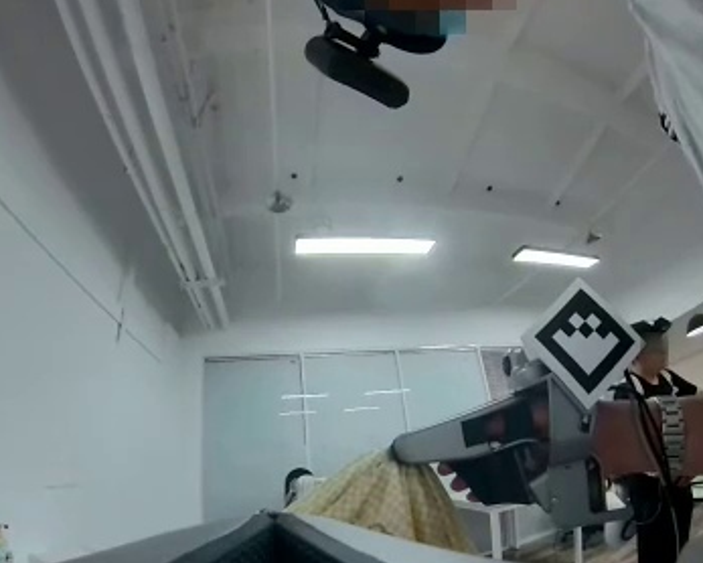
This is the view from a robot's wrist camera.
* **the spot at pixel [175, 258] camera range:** 218cm
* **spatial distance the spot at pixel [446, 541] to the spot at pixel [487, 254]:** 443cm
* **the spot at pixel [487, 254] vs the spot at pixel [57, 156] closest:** The spot at pixel [57, 156]
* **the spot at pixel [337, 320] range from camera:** 367cm
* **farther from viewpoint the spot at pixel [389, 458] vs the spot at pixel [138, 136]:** The spot at pixel [138, 136]
